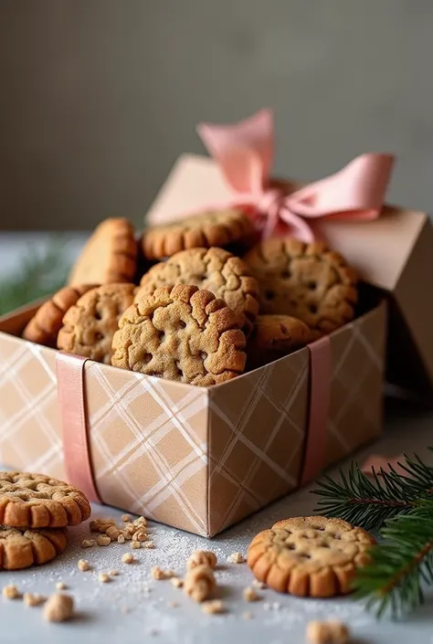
### With pixel x=383, y=497 as zero, what's the depth of the pink ribbon bow at x=303, y=203, in mm? Reply in plain English.
Depth-wise, the pink ribbon bow at x=303, y=203 exceeds pixel x=383, y=497 by 139 mm.

### Would the cookie at x=181, y=337 be more than 1000 mm from the camera in this shot? Yes or no?
No

### Depth estimate for pixel x=36, y=358, please. In mm, please. Reply in plain English.
The photo places pixel x=36, y=358 at a depth of 707 mm.

